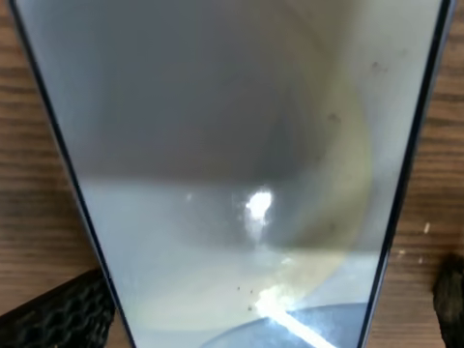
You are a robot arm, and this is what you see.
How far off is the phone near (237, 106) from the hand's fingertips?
approx 5.7 cm
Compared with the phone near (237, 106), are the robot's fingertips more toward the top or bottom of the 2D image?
bottom
